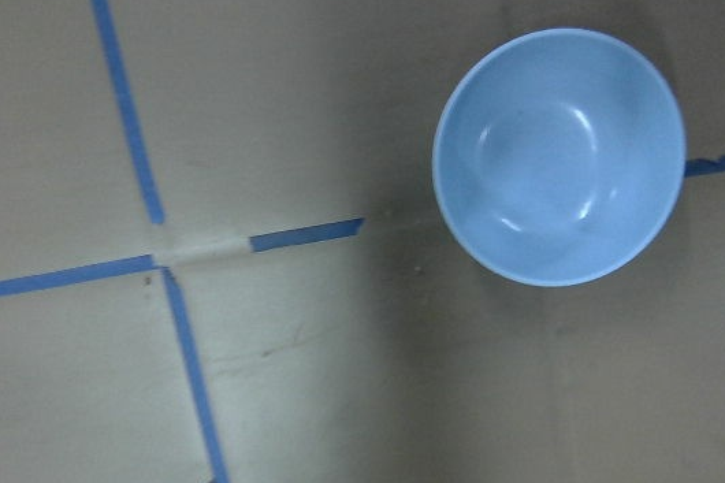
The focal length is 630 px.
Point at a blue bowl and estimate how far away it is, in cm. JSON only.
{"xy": [557, 159], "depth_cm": 38.8}
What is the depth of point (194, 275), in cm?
41.2
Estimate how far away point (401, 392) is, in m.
0.43
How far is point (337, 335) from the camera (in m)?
0.42
